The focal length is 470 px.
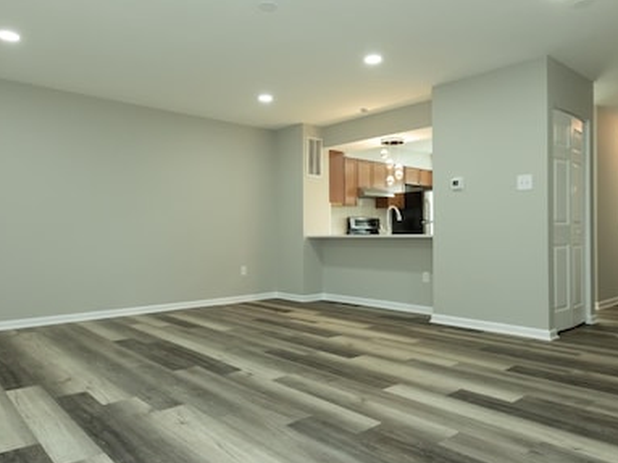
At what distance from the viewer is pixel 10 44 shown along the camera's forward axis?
3803 millimetres

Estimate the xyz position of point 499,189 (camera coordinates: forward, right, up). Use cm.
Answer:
(434, 177, 39)

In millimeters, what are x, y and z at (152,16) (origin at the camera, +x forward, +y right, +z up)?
(3315, -1097, 1506)

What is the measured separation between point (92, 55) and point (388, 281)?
13.1 ft

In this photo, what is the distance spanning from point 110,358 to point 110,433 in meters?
1.44

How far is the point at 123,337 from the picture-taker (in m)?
4.22

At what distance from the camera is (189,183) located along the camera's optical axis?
19.6 feet

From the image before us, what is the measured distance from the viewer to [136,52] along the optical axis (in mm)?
3960

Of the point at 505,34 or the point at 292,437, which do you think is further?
the point at 505,34

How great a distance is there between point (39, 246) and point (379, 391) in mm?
3892

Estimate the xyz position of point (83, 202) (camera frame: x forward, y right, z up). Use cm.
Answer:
(513, -245, 31)

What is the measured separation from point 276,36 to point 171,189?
278 centimetres

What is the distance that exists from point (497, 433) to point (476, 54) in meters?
3.11

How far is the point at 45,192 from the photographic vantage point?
4.90m

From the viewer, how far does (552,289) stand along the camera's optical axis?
409cm

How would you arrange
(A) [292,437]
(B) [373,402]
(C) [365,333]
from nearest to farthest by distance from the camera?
(A) [292,437] < (B) [373,402] < (C) [365,333]

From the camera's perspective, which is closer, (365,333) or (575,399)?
(575,399)

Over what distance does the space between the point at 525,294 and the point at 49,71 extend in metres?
4.82

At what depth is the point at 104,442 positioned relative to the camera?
210 centimetres

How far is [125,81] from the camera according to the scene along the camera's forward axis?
4.70 metres

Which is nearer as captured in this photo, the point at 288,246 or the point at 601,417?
the point at 601,417

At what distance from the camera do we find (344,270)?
644 cm

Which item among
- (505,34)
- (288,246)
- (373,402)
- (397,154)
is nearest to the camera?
(373,402)
